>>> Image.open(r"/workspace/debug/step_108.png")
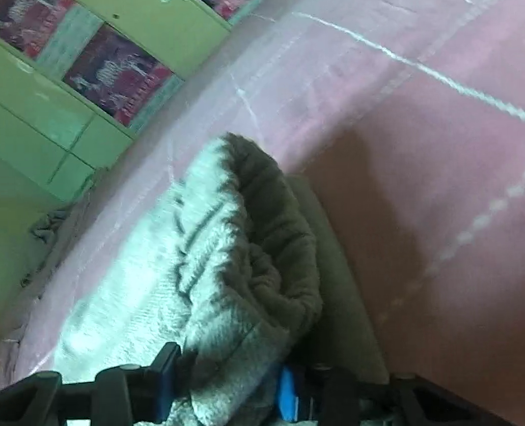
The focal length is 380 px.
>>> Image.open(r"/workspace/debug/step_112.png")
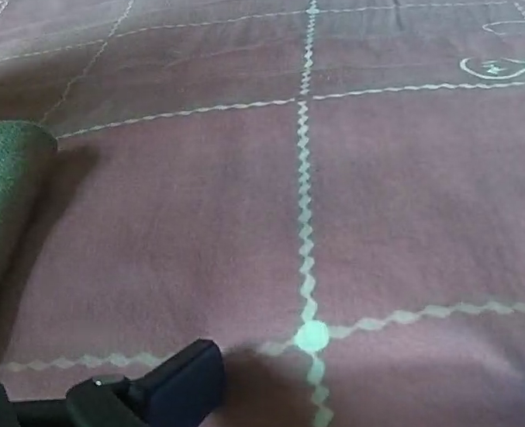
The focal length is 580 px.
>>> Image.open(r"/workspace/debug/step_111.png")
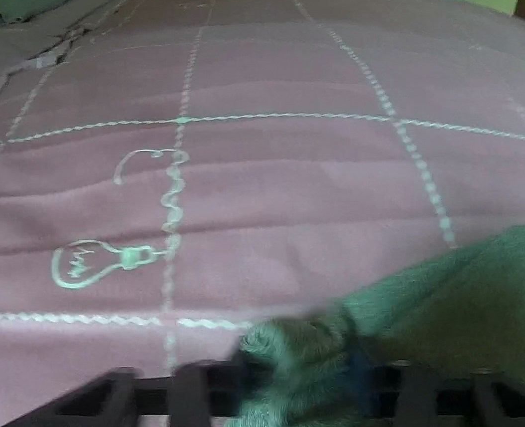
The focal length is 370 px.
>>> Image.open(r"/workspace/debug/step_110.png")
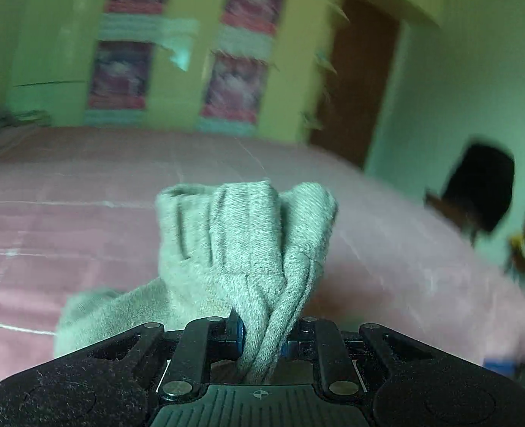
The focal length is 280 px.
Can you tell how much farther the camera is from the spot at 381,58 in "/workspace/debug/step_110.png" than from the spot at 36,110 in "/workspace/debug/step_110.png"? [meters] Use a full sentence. Relative to the spot at 36,110 in "/workspace/debug/step_110.png", the spot at 381,58 in "/workspace/debug/step_110.png" is further back by 1.058 m.
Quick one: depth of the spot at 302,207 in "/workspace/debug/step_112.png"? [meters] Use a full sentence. The estimated depth of the spot at 302,207 in "/workspace/debug/step_112.png" from the camera is 0.201 m.
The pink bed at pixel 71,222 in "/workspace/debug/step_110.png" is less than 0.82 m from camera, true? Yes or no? Yes
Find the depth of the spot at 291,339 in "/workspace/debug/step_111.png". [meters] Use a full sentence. The spot at 291,339 in "/workspace/debug/step_111.png" lies at roughly 0.107 m from the camera.
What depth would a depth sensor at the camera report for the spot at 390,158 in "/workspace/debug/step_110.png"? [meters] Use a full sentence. The distance between the lens and the spot at 390,158 in "/workspace/debug/step_110.png" is 2.558 m.
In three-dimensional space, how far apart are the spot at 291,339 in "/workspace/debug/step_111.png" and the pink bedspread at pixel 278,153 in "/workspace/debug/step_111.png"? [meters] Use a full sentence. The actual distance between the spot at 291,339 in "/workspace/debug/step_111.png" and the pink bedspread at pixel 278,153 in "/workspace/debug/step_111.png" is close to 0.099 m.
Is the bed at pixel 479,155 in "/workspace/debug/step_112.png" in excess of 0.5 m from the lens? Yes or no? No
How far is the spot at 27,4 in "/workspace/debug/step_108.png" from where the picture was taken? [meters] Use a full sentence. The spot at 27,4 in "/workspace/debug/step_108.png" sits 1.400 m from the camera.
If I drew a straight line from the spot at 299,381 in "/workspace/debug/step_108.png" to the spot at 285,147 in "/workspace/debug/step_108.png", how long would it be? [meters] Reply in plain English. Straight-line distance, the spot at 299,381 in "/workspace/debug/step_108.png" to the spot at 285,147 in "/workspace/debug/step_108.png": 0.244 m.
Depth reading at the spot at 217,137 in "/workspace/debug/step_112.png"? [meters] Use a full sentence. From where the picture was taken, the spot at 217,137 in "/workspace/debug/step_112.png" is about 0.251 m away.
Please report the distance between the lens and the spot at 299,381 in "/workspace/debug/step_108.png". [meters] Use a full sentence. Looking through the camera, the spot at 299,381 in "/workspace/debug/step_108.png" is about 0.098 m away.
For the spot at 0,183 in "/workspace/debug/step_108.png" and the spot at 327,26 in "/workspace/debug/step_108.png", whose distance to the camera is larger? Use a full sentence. Of the spot at 0,183 in "/workspace/debug/step_108.png" and the spot at 327,26 in "/workspace/debug/step_108.png", the more remote from the camera is the spot at 0,183 in "/workspace/debug/step_108.png".
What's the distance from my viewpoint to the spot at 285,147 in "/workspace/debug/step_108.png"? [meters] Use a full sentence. The spot at 285,147 in "/workspace/debug/step_108.png" has a depth from the camera of 0.320 m.
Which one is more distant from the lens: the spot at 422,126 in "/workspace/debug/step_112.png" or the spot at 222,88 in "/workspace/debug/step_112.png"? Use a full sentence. Between the spot at 422,126 in "/workspace/debug/step_112.png" and the spot at 222,88 in "/workspace/debug/step_112.png", the greater distance from the camera belongs to the spot at 222,88 in "/workspace/debug/step_112.png".
